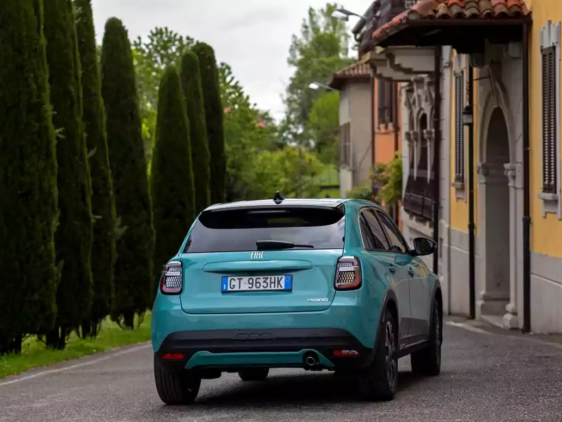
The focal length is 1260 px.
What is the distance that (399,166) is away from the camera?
4058 cm

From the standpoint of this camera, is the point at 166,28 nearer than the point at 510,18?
No

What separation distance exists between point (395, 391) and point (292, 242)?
1.57 m

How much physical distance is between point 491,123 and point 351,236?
48.2ft

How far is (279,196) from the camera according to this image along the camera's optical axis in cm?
998

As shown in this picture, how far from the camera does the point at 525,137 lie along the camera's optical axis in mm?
20018

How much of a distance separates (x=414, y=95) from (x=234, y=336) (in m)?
27.3

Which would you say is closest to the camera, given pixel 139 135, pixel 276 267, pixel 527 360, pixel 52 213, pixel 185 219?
pixel 276 267

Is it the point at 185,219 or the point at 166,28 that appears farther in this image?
the point at 166,28

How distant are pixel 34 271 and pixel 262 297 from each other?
7326 mm

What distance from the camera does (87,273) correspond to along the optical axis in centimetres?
1785

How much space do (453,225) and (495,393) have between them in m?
18.5

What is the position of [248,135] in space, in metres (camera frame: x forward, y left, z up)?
(56.90, 1.47, 3.38)

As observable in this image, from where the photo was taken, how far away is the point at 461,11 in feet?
63.0

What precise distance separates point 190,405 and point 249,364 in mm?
851

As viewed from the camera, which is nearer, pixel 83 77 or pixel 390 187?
pixel 83 77

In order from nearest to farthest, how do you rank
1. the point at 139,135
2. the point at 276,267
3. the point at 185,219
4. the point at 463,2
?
the point at 276,267, the point at 463,2, the point at 139,135, the point at 185,219

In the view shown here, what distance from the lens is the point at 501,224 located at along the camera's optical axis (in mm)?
24144

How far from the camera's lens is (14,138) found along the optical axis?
15884mm

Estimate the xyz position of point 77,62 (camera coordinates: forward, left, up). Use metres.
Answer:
(17.94, 2.89, 2.10)

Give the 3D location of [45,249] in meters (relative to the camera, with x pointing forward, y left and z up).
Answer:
(16.13, 3.00, -0.49)

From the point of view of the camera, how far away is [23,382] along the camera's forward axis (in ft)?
42.8

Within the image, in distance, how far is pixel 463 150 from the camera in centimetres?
2685
